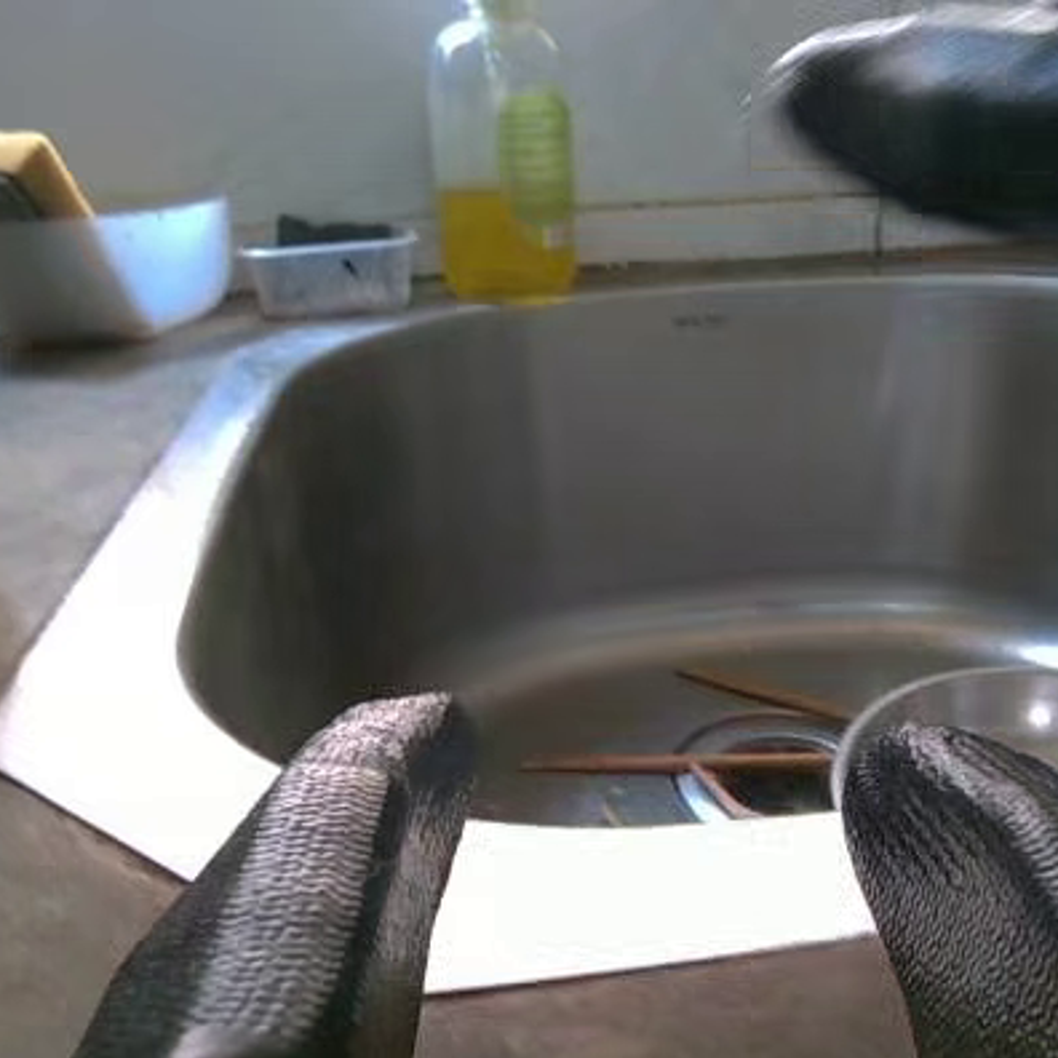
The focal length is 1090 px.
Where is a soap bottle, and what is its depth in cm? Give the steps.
Position in the image: (500, 105)
Edges: (433, 155), (571, 146)
Size in pixels = √((571 - 433)² + (155 - 146)²) = 138 px
Real size ≈ 6.7 cm
Depth = focal length × real size / size in pixels = 1090 × 6.7 / 138 = 52.9 cm
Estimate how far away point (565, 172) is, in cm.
52.4
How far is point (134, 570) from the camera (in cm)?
26.0
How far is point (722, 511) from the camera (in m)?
0.61
